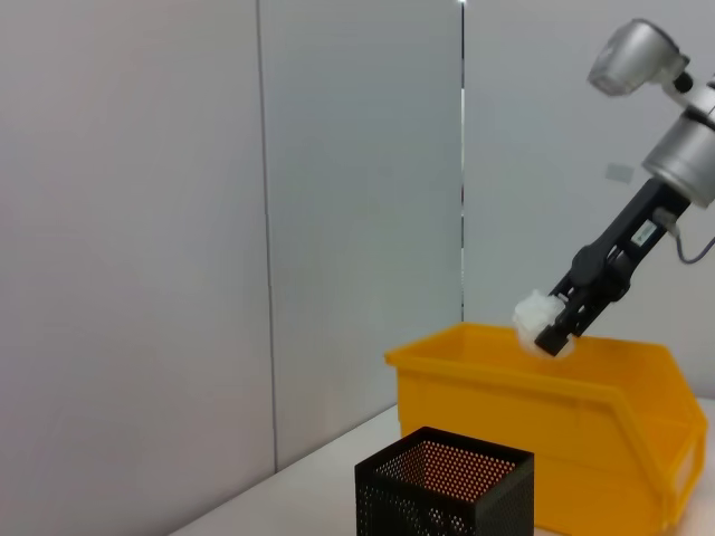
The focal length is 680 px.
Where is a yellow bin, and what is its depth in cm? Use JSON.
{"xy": [609, 418], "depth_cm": 44.5}
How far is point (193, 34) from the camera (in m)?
0.512
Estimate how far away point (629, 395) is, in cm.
56.0
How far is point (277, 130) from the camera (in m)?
0.593
